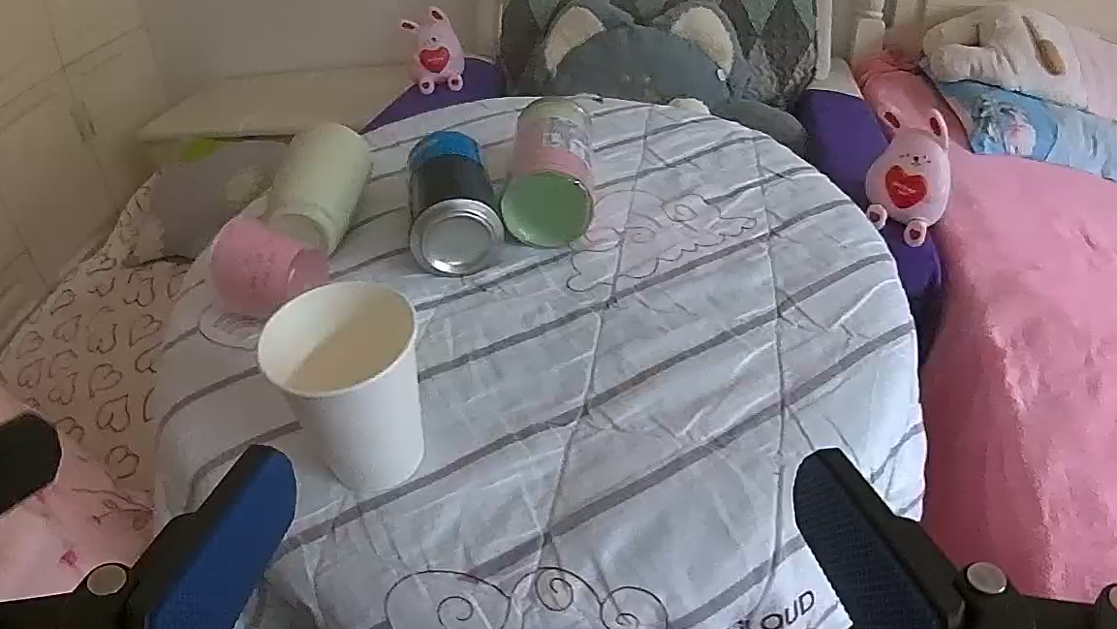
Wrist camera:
In Hebrew reading order, which of the pink-green can at (549,204) or the white paper cup at (339,348) would be read last?
The white paper cup
Were the photo printed and hung upside down on a wall, which of the white paper cup at (339,348) or the dark can at (457,230) would be seen nearer the floor?
The dark can
Suppose the image were accidentally flipped horizontally. Would the white paper cup at (339,348) then show up to the left or right of the pink-green can at (549,204)?
Right
If objects were handed over in order from the top of the image to the bottom, which of the white paper cup at (339,348) or the dark can at (457,230) would be handed over last?
The white paper cup
If a cloth is pulled across the picture starting from the right edge, which gets covered first: the dark can at (457,230) or the pink cup at (259,269)?
The dark can
Pushing the pink cup at (259,269) in a straight line until it touches the dark can at (457,230): which way does the pink cup at (259,269) travel in the camera's view, left or right?
Right
